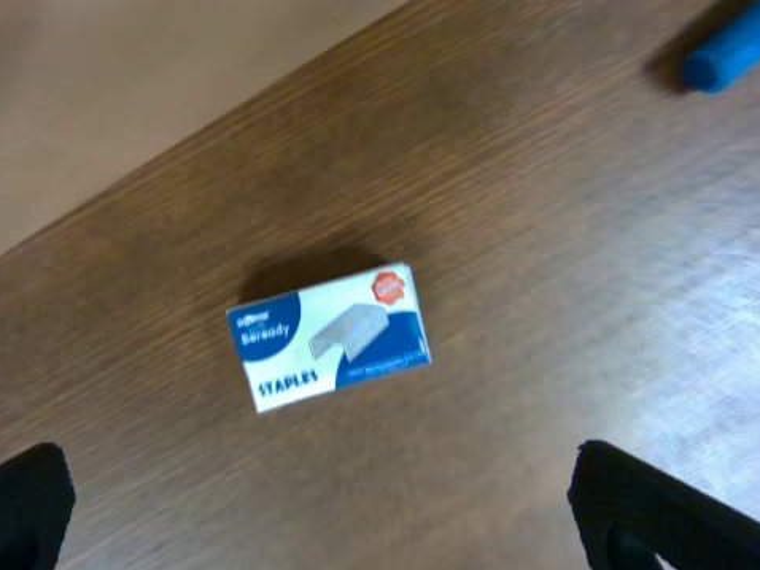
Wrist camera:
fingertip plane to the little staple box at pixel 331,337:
2.1 inches
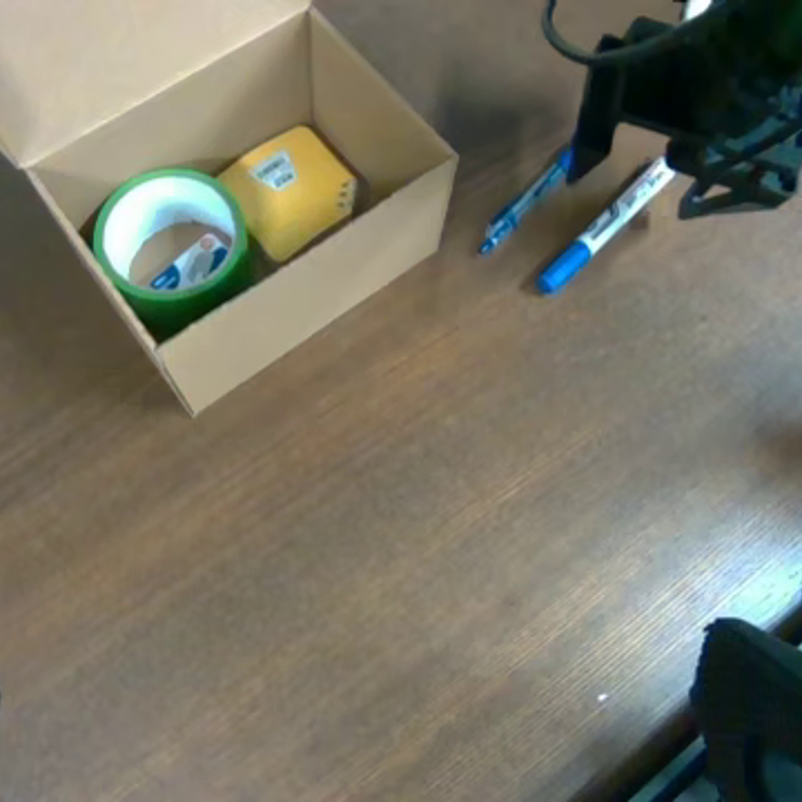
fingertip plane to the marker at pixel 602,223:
15.8 inches
